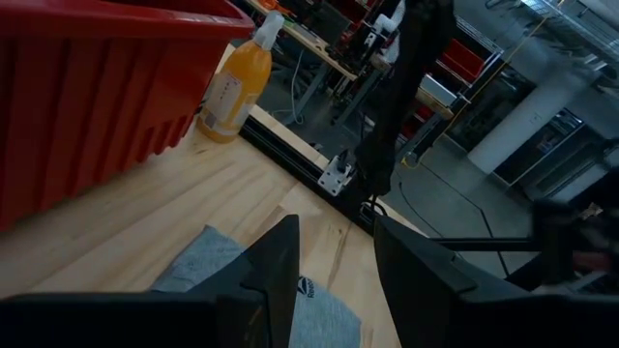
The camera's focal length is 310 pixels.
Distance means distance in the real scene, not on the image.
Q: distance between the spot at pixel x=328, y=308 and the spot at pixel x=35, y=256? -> ~31 centimetres
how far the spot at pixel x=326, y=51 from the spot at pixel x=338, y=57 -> 12 centimetres or so.
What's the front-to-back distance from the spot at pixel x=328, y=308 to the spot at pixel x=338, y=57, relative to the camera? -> Depth difference is 246 centimetres.
